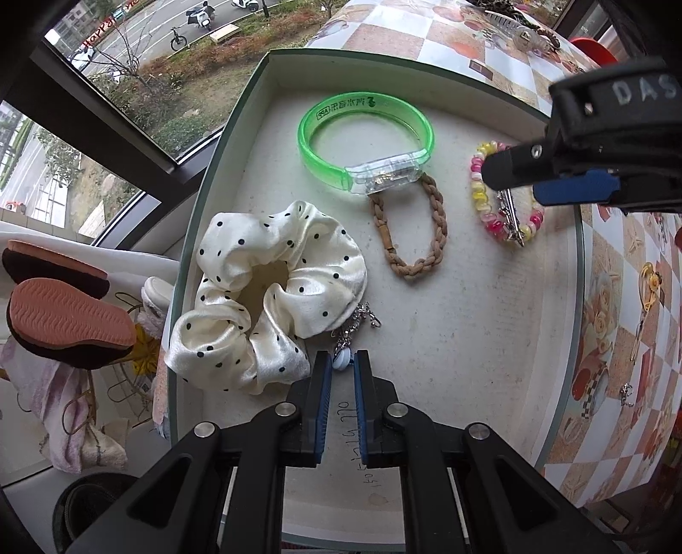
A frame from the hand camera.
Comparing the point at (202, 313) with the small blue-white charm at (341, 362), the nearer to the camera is the point at (202, 313).
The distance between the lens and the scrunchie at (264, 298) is 11.4 cm.
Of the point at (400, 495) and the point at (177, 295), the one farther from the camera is the point at (400, 495).
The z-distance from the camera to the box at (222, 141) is 11.1 cm.
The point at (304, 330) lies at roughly 11.0 cm from the camera.
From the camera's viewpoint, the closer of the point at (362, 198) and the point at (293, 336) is the point at (293, 336).
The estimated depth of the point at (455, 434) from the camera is 6.6 cm.
